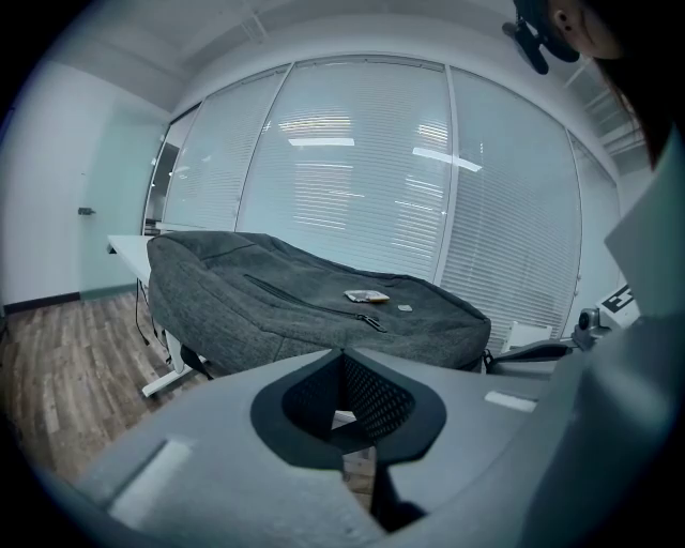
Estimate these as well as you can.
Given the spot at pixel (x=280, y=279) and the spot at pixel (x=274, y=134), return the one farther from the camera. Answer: spot at pixel (x=274, y=134)
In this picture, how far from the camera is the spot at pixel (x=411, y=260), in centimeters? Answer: 69.7
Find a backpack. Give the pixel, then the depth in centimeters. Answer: (x=268, y=300), 14.8 centimetres
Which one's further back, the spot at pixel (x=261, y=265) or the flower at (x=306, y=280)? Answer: flower not visible
